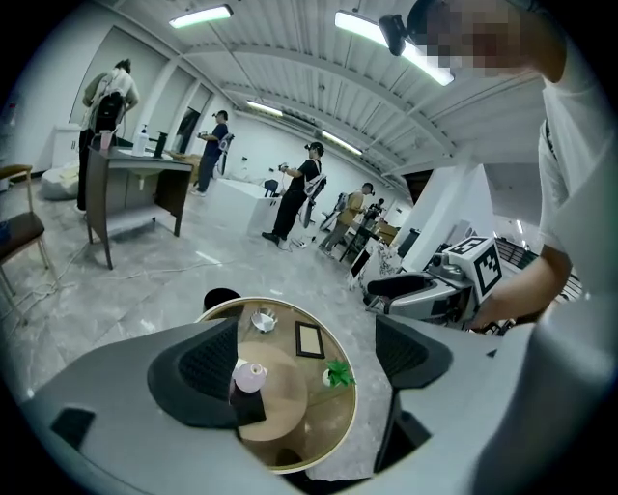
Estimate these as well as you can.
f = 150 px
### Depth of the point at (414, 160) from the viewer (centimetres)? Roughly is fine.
265 cm

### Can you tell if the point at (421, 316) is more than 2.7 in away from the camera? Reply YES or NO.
YES

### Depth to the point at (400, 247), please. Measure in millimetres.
2462 mm

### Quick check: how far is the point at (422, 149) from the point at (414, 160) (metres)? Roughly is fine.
0.41 m

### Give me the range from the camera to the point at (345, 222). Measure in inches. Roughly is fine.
109 in

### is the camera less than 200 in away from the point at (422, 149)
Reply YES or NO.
YES

